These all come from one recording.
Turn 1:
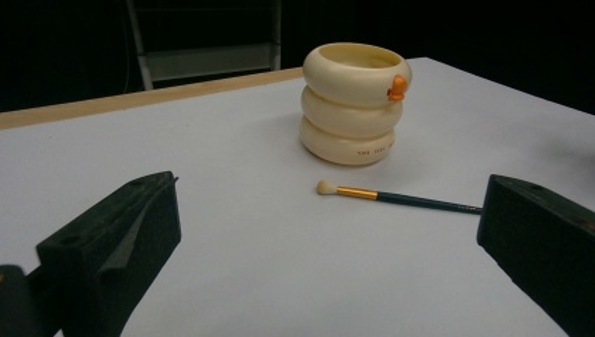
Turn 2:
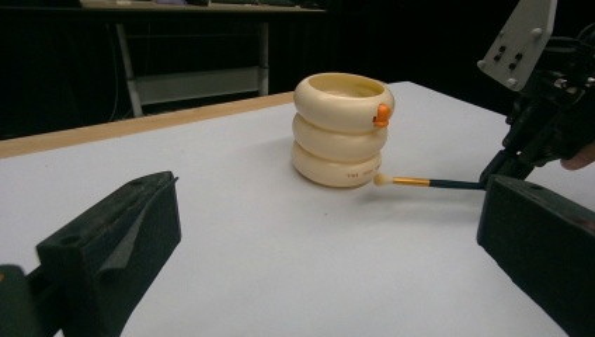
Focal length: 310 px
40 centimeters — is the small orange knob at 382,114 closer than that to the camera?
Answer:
yep
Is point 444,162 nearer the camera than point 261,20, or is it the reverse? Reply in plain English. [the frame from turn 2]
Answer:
I'd say point 444,162.
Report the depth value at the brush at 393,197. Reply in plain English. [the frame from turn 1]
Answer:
I'd say 27.1 centimeters.
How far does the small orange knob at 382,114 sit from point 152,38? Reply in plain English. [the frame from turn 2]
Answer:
It's about 154.7 centimeters.
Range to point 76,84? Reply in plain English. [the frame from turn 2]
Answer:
139.7 centimeters, roughly.
